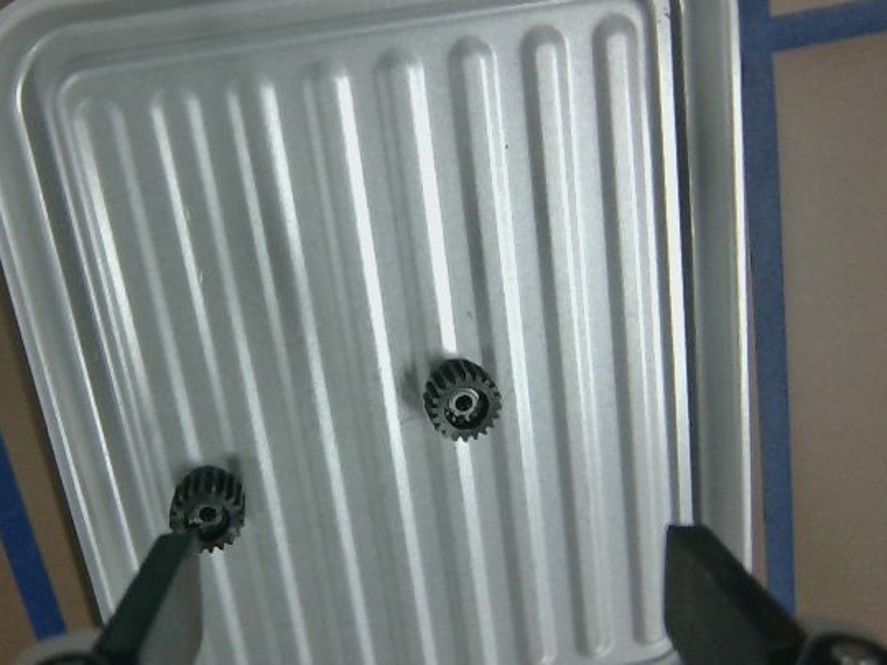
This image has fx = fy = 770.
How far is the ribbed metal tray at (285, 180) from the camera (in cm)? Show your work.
Actual size ≈ 20.6 cm
Opposite edges: (31, 368), (744, 268)
Size in pixels = √((744 − 31)² + (368 − 268)²) = 720 px
Depth = focal length × actual size / size in pixels = 770 × 20.6 / 720 = 22.0 cm
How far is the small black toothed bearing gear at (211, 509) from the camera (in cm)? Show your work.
Actual size ≈ 2.2 cm
Opposite edges: (175, 491), (241, 524)
Size in pixels = √((241 − 175)² + (524 − 491)²) = 74 px
Depth = focal length × actual size / size in pixels = 770 × 2.2 / 74 = 22.9 cm
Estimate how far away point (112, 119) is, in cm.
20.3
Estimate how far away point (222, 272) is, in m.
0.216
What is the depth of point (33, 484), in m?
0.227
